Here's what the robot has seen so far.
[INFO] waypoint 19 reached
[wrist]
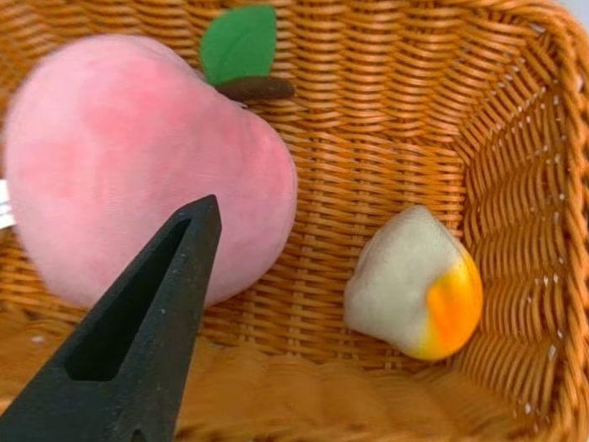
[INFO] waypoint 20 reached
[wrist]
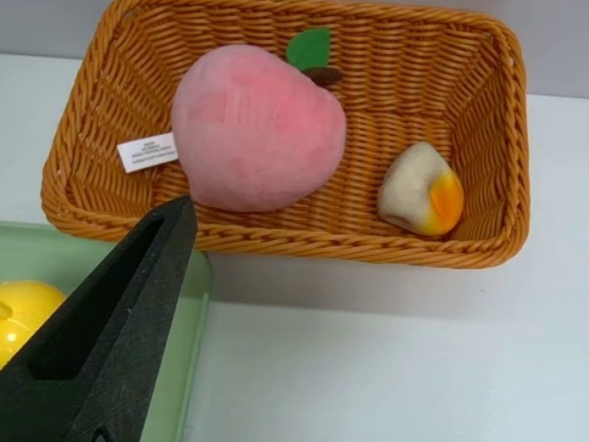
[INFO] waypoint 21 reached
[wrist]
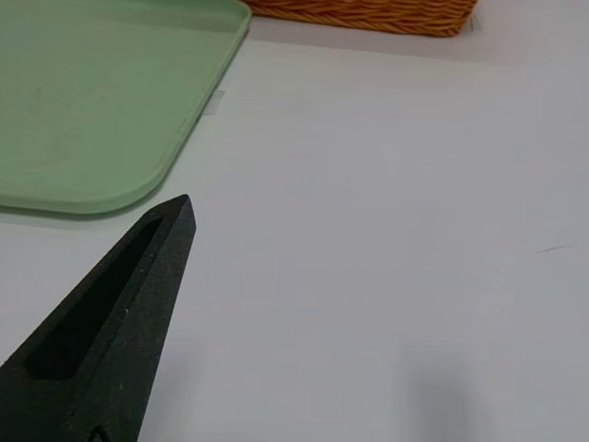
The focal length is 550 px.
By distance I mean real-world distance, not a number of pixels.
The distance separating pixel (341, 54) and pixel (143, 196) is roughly 20.9 centimetres.
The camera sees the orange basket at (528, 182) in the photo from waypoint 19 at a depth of 22.8 centimetres.
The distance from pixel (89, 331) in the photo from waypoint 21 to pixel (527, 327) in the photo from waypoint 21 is 19.0 centimetres.
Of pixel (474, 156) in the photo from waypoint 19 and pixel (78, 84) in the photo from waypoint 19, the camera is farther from pixel (474, 156) in the photo from waypoint 19.
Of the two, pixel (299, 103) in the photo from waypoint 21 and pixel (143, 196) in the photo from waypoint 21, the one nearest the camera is pixel (143, 196) in the photo from waypoint 21.
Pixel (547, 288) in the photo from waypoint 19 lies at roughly 20.1 centimetres from the camera.
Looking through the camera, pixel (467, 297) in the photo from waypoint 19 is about 23.1 centimetres away.
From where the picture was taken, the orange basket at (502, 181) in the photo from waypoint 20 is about 33.6 centimetres away.
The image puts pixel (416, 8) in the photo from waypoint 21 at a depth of 43.1 centimetres.
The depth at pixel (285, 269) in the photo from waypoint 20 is 41.4 centimetres.
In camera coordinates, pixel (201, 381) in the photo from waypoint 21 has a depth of 20.5 centimetres.
